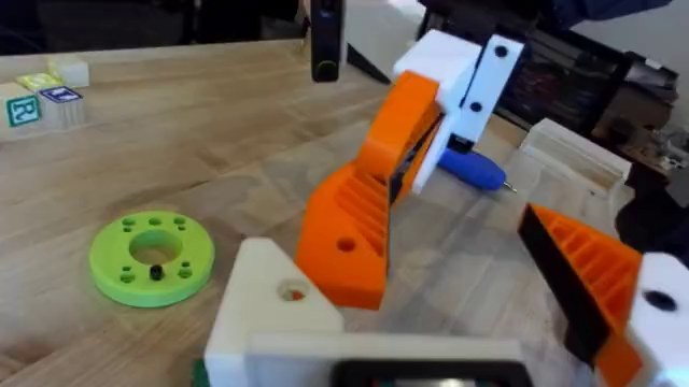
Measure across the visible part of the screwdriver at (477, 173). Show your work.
True size ≈ 4.5 cm
Edge pixels: (472, 185), (486, 158)
Size in pixels = √((486 - 472)² + (185 - 158)²) = 30 px
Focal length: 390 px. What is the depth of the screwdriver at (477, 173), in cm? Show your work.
Depth = focal length × true size / size in pixels = 390 × 4.5 / 30 = 58.5 cm
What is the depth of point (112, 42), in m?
2.52
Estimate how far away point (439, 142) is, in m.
0.27
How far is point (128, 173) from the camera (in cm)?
39.9
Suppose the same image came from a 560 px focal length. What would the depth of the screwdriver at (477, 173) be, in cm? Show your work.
Depth = focal length × true size / size in pixels = 560 × 4.5 / 30 = 84.0 cm
